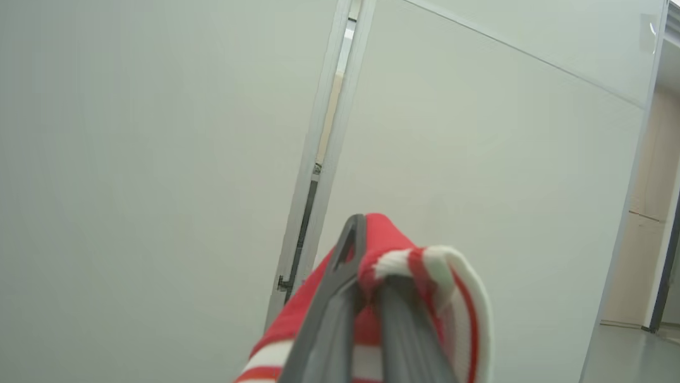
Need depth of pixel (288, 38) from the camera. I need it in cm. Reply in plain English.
The distance from the camera to pixel (288, 38) is 76.2 cm.

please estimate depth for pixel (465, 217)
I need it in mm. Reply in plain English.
From the viewpoint of this photo, pixel (465, 217) is 808 mm away.

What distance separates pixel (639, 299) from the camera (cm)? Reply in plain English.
Pixel (639, 299) has a depth from the camera of 256.7 cm.

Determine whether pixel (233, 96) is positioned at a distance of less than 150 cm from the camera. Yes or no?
Yes

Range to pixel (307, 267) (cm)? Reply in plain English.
Pixel (307, 267) lies at roughly 76.4 cm from the camera.

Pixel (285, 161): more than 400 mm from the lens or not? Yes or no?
Yes

